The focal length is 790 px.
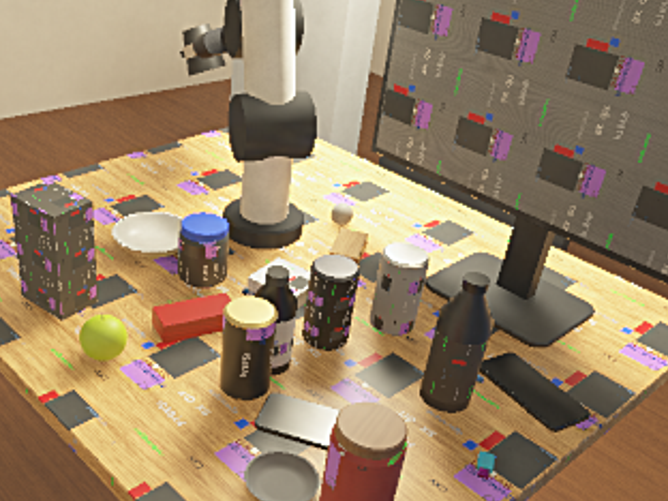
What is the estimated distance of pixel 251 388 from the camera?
3.189ft

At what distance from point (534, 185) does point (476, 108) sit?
0.465 ft

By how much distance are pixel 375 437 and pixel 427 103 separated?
66.3cm

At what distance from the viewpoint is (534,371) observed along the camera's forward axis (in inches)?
43.64

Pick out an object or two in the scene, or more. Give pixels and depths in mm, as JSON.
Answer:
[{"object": "bowl", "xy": [148, 234], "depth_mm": 1310}, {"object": "bottle", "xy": [459, 347], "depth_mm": 970}, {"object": "jar", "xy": [360, 474], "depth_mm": 752}, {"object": "can", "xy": [247, 347], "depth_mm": 938}]

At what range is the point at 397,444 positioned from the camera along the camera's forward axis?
75.0cm

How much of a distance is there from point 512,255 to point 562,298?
10.7 centimetres

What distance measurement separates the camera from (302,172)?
63.04 inches

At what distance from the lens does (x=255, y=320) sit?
0.933m

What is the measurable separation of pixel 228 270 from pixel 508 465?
528mm

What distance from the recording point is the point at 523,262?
124.6 cm

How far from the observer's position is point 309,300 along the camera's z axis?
42.33 inches

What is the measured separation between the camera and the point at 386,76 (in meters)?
1.308

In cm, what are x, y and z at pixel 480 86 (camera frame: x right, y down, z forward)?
(20.7, -23.3, 119.8)

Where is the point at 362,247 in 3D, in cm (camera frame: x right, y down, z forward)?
(4.5, -0.3, 131.5)
